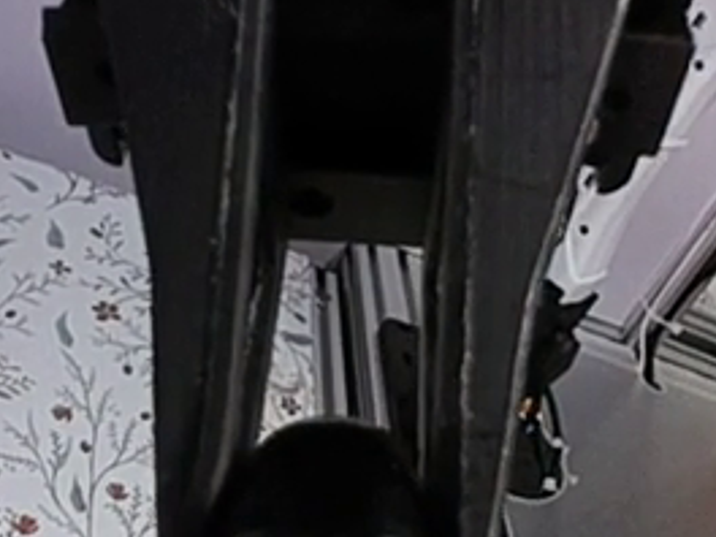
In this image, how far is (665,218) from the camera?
0.789 meters

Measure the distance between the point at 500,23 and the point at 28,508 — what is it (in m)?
0.387

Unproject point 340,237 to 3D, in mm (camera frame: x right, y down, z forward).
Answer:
(-3, -5, 159)

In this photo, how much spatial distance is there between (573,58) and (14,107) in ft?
2.140

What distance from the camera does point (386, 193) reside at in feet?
0.498

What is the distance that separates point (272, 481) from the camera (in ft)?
0.306

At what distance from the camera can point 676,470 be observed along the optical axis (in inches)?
28.13

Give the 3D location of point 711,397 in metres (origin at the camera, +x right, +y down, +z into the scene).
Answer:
(0.344, 0.123, 0.849)

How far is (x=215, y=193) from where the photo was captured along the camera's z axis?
0.102 metres

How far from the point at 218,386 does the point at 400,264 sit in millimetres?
681

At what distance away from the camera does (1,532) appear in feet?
1.321

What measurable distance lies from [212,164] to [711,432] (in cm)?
78.5

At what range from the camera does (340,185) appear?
15.0 cm

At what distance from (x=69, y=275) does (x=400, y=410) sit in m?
0.232

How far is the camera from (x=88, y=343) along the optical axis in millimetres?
533

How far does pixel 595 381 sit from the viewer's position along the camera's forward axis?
2.509 ft

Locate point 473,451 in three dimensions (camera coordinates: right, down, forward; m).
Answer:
(0.012, 0.019, 0.096)

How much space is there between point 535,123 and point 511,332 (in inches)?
0.98
